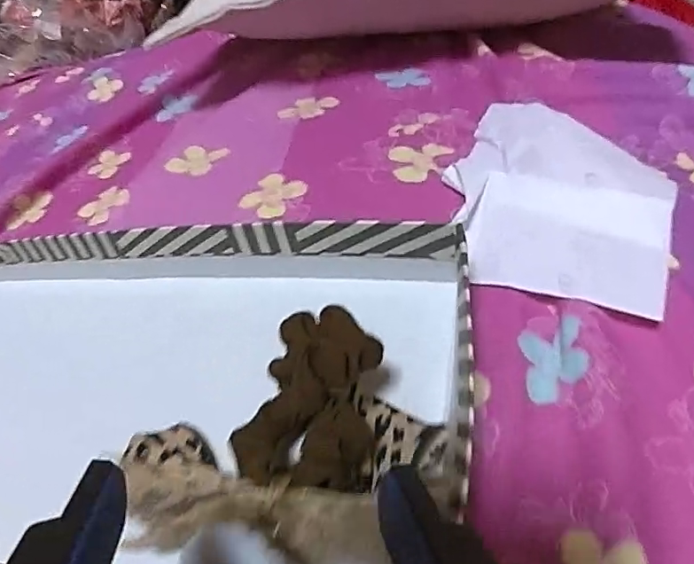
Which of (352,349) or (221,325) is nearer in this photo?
(352,349)

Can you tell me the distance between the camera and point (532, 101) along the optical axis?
13.20 inches

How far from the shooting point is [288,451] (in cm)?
19.0

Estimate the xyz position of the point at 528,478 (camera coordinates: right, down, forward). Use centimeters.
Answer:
(7.1, 7.1, 18.8)

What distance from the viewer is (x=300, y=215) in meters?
0.313

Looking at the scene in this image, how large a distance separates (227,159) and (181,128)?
80 millimetres

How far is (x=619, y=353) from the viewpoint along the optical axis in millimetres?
211

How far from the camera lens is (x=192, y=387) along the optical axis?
0.238 metres

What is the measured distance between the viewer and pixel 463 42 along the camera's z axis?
42.6 centimetres

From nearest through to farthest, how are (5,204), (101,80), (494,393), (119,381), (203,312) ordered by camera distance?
(494,393), (119,381), (203,312), (5,204), (101,80)

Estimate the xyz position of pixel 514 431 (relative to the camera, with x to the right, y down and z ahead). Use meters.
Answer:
(0.068, 0.057, 0.203)

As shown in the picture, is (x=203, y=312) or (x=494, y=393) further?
(x=203, y=312)

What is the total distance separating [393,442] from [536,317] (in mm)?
91

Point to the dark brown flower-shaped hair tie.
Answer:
[316, 393]

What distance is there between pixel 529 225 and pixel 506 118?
0.320ft

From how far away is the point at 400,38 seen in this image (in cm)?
45.6

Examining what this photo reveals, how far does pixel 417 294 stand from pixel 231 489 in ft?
0.417

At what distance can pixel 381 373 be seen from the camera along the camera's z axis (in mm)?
228
